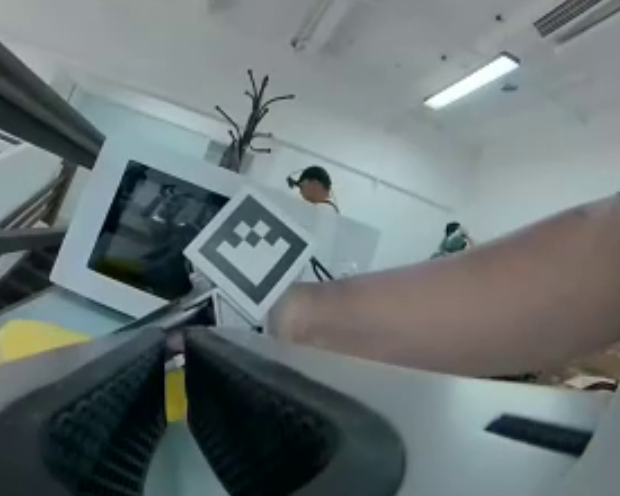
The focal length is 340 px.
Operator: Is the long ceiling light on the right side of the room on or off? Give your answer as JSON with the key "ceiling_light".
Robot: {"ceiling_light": "on"}
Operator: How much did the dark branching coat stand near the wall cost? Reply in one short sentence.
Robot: I can't tell what the coat stand cost from this photo.
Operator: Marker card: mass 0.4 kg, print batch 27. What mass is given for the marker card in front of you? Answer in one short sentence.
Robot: The marker card's mass is given as 0.4 kg.
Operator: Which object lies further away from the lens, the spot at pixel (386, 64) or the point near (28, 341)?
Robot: the spot at pixel (386, 64)
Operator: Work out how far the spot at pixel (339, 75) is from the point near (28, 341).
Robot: 4.66 m
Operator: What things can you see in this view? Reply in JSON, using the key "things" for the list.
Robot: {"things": ["black gripper fingers", "black and white square marker", "dark panel with a white border", "coat stand", "person in a dark cap", "bare arm", "ceiling light", "yellow object"]}
